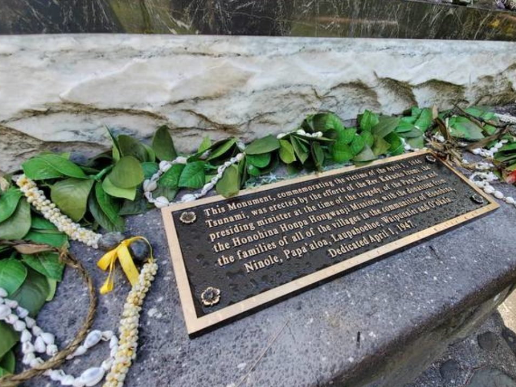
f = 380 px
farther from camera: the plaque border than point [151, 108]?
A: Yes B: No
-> B: No
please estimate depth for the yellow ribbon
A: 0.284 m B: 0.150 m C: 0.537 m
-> C: 0.537 m
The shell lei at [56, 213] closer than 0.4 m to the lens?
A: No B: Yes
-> A: No
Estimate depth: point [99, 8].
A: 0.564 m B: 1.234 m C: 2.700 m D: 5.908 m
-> A: 0.564 m
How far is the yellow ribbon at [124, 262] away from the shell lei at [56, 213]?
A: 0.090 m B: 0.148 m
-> B: 0.148 m
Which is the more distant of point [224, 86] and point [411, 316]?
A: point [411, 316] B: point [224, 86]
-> B: point [224, 86]
